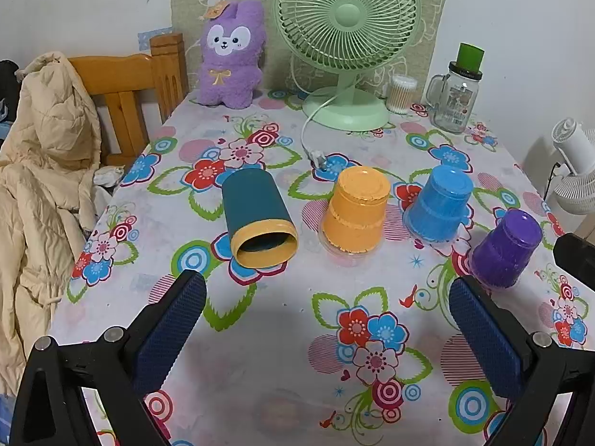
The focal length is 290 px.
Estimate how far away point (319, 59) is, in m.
0.435
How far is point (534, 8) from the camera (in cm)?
50.3
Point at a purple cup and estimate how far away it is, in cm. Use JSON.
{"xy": [507, 248], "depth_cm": 26.2}
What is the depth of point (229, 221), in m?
0.285
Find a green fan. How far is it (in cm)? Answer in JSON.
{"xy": [347, 13], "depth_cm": 35.6}
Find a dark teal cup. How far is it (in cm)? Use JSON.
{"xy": [258, 218], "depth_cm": 27.1}
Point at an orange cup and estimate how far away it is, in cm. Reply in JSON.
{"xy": [359, 211], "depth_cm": 28.0}
